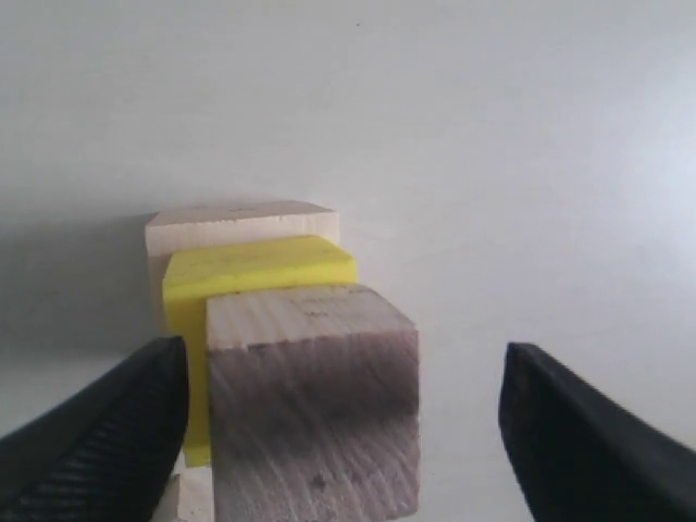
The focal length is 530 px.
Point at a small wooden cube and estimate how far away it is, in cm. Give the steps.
Pixel: (315, 439)
Opposite edges: (211, 405), (417, 402)
Apparent span = sqrt((417 - 211)**2 + (405 - 402)**2) = 206 px
True span ~ 5.0 cm
Depth = focal length * true span / apparent span = 530 * 5.0 / 206 = 12.9 cm
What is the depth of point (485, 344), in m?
0.351
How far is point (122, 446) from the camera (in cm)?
8.8
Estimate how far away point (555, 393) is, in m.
0.094
